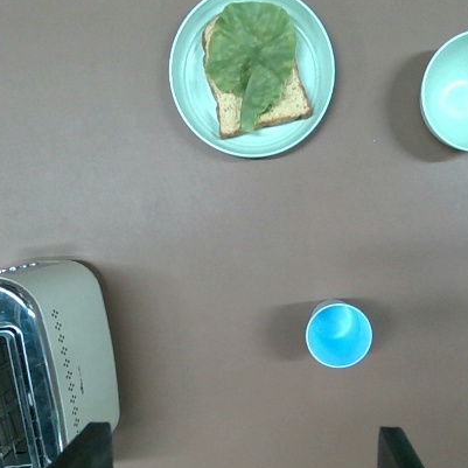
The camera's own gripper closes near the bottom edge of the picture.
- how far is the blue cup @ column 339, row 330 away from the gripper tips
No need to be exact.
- The blue cup @ column 339, row 330 sits 45 cm from the gripper's fingertips.
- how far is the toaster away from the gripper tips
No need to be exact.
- The toaster sits 35 cm from the gripper's fingertips.
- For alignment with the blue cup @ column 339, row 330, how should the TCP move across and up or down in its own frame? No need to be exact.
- In the gripper's frame, pointing the fingers straight at the blue cup @ column 339, row 330 calls for a shift of 10 cm to the right and 4 cm down.
